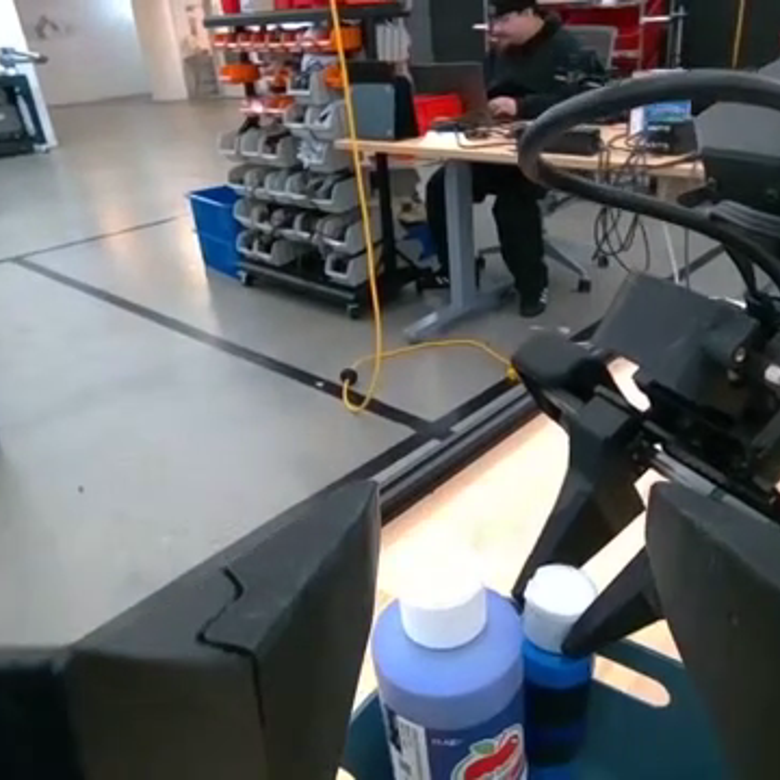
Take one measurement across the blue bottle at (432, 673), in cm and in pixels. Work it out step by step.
Actual size ≈ 4.4 cm
Opposite edges: (378, 675), (521, 671)
Size in pixels = √((521 - 378)² + (675 - 671)²) = 143 px
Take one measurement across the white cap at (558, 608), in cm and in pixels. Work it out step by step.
Actual size ≈ 2.2 cm
Opposite edges: (527, 587), (578, 621)
Size in pixels = √((578 - 527)² + (621 - 587)²) = 61 px
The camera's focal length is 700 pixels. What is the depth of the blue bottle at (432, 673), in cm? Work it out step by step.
Distance = focal length × actual size / size in pixels = 700 × 4.4 / 143 = 21.5 cm
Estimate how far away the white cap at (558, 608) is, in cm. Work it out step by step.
Distance = focal length × actual size / size in pixels = 700 × 2.2 / 61 = 25.2 cm
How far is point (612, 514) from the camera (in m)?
0.295
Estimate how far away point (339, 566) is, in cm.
8.3
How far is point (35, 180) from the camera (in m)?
5.541
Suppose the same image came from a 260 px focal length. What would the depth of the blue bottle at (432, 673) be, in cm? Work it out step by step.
Distance = focal length × actual size / size in pixels = 260 × 4.4 / 143 = 8.0 cm
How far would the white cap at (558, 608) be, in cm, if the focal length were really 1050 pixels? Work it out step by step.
Distance = focal length × actual size / size in pixels = 1050 × 2.2 / 61 = 37.9 cm
